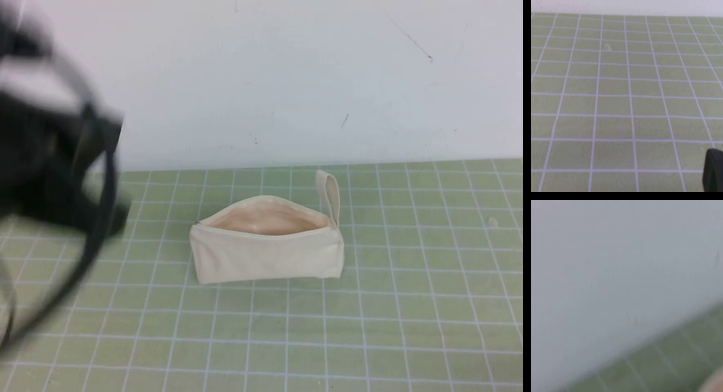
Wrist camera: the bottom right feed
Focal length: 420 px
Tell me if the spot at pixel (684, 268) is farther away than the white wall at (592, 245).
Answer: Yes
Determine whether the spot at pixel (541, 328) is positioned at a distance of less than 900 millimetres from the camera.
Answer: Yes
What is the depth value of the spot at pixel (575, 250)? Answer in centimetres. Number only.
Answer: 50.1
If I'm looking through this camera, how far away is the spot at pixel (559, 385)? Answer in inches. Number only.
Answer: 24.2
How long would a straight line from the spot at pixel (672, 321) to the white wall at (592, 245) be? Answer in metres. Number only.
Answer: 0.206
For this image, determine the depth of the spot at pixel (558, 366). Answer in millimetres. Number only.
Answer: 592
